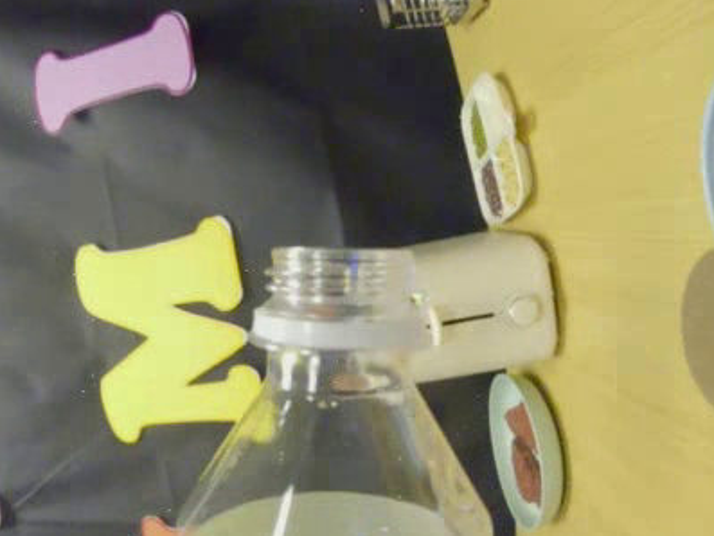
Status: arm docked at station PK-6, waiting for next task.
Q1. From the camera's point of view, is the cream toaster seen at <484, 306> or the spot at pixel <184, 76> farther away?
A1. the spot at pixel <184, 76>

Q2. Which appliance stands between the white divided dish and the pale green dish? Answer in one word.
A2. Toaster

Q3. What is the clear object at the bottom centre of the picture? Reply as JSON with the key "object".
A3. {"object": "bottle"}

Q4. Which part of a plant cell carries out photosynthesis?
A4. The chloroplast

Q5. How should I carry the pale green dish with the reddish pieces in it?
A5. Keep it level so nothing slides out.

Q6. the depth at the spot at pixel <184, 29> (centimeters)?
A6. around 76.7 centimetres

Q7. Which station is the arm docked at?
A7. Station PK-6

